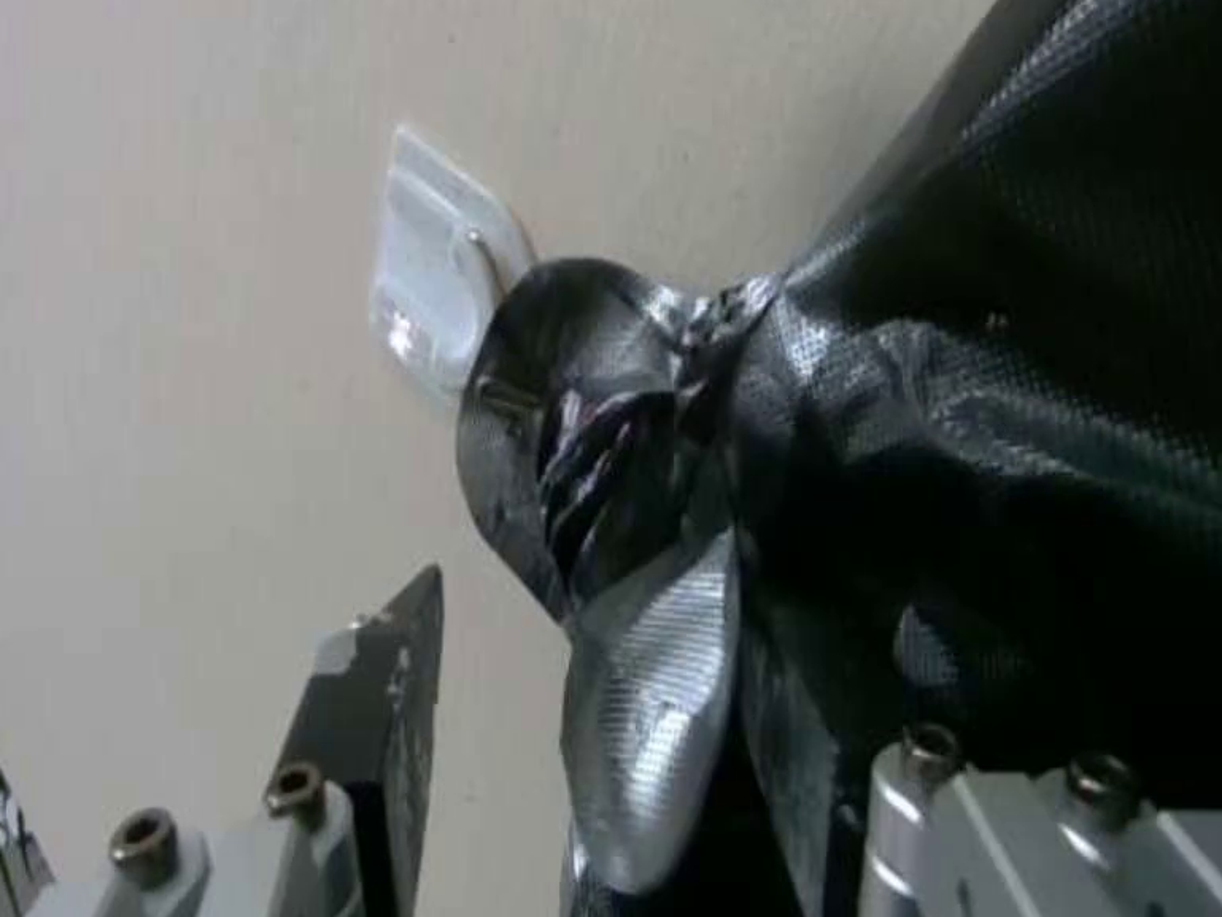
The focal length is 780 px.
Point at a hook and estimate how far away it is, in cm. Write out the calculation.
Pixel: (434, 270)
Edge pixels: (383, 341), (474, 179)
Apparent size = sqrt((474 - 383)^2 + (341 - 179)^2) = 186 px
Actual size ≈ 4.8 cm
Depth = focal length * actual size / apparent size = 780 * 4.8 / 186 = 20.1 cm
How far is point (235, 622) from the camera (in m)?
0.319
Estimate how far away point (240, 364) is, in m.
0.273
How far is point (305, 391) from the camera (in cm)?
25.1
